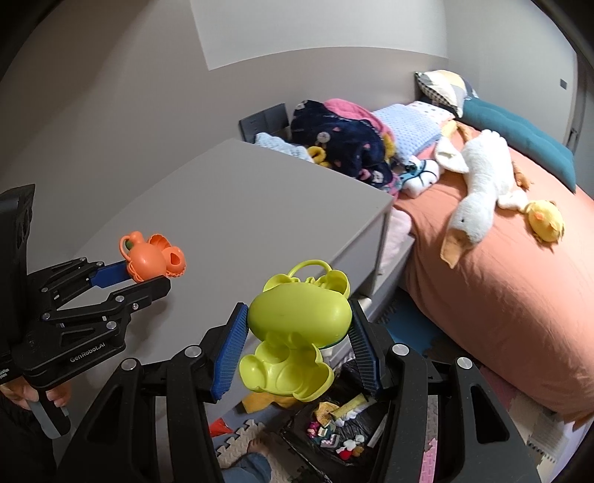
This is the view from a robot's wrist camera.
Prompt: From the camera, how far is the point at x=300, y=89, in metres? Number only.
Response: 0.643

Prompt: camera to the point at x=305, y=388 distance pls
(in metres) Number only.
Response: 0.085

Prompt: camera to the point at x=182, y=343 distance pls
(in metres) Number only.
Response: 0.224

Prompt: Quick check: how far is the point at x=300, y=89 from the point at x=337, y=287, in metres? Number only.
Response: 0.774

